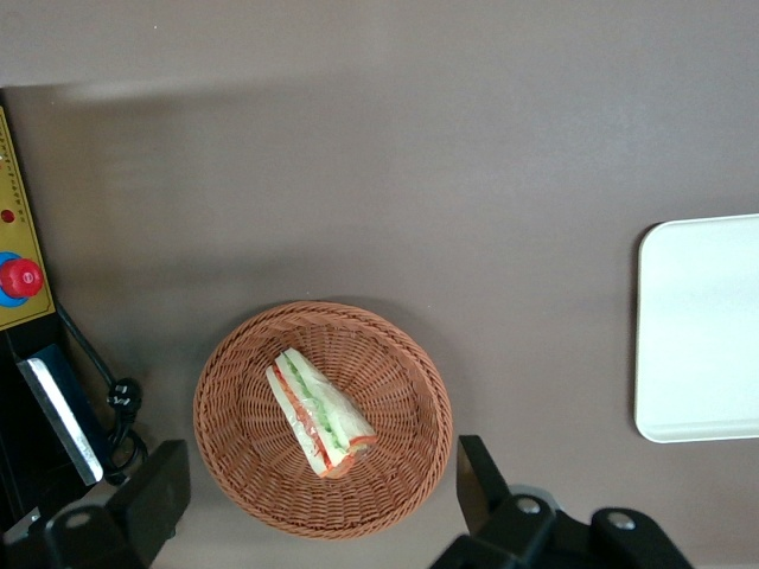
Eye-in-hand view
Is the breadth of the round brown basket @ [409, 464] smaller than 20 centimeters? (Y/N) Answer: N
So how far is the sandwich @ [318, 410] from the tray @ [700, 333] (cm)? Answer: approximately 44.4 centimeters
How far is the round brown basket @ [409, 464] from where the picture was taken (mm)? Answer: approximately 559 millimeters
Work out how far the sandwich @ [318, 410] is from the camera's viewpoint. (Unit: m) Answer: approximately 0.476 meters
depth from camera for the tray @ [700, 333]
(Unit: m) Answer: approximately 0.529 meters
